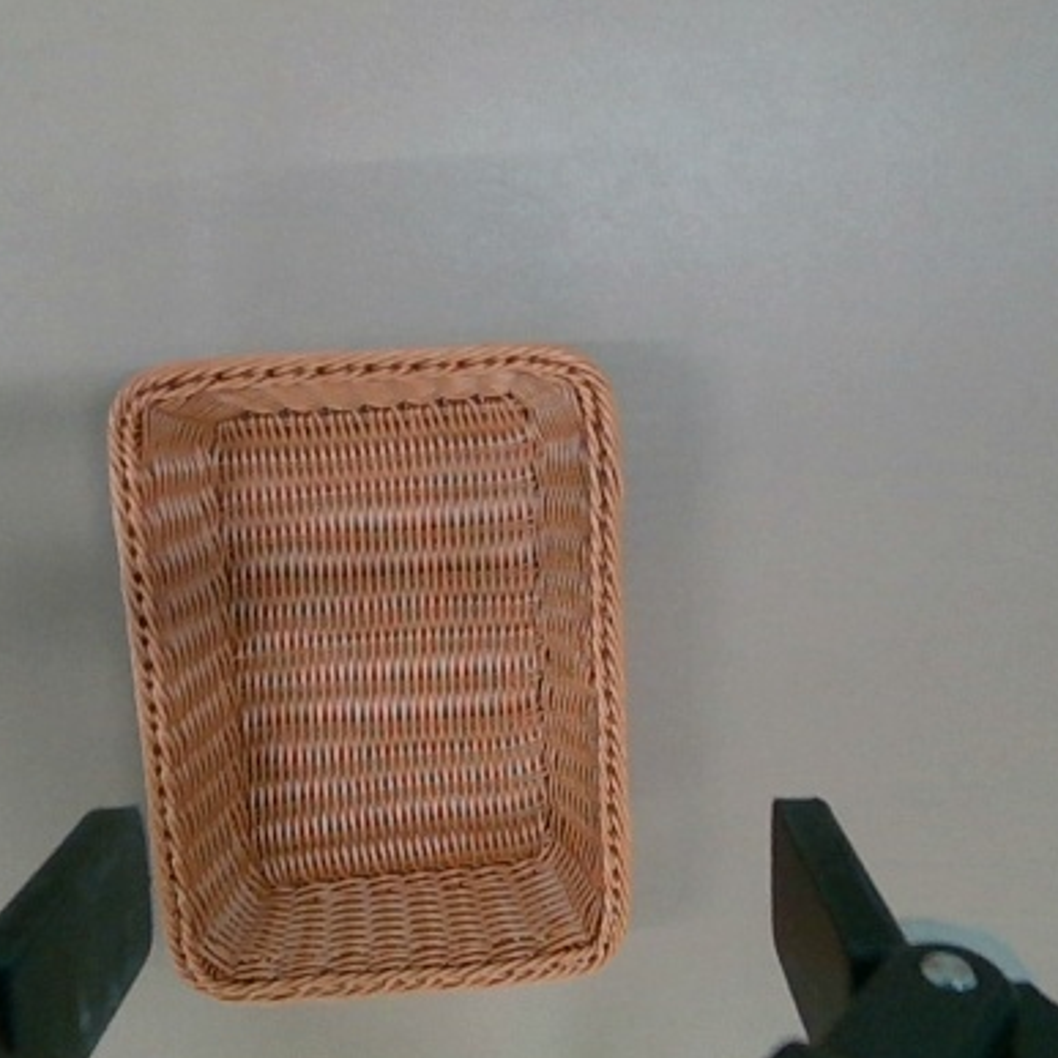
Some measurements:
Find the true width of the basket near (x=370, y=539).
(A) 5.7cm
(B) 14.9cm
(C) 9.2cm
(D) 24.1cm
(D)

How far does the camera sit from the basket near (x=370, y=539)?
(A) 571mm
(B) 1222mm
(A)

